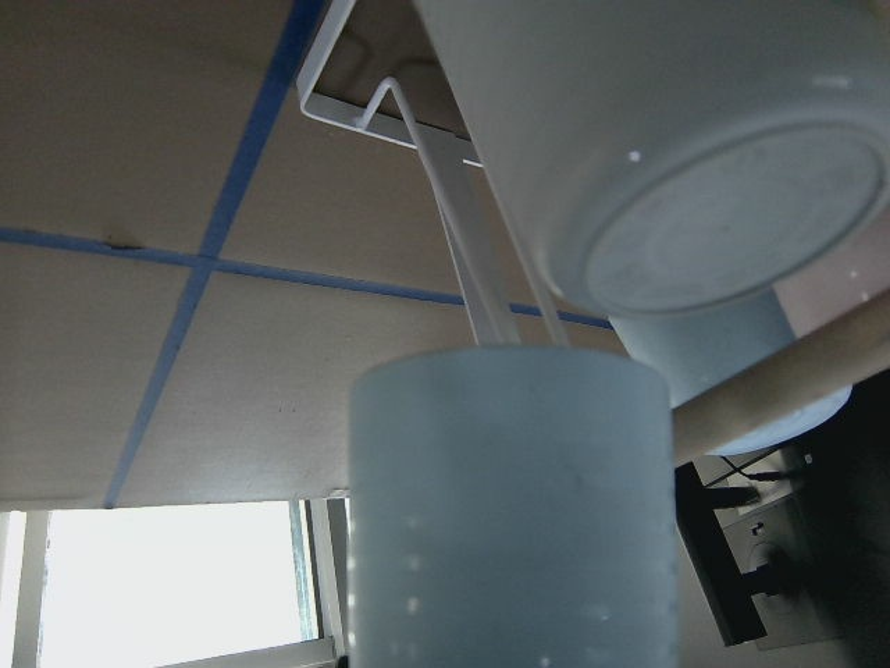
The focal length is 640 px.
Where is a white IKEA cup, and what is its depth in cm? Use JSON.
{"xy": [511, 469], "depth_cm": 9.9}
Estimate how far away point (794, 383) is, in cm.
13.8
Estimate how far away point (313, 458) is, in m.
0.611
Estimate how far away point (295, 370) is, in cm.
45.2
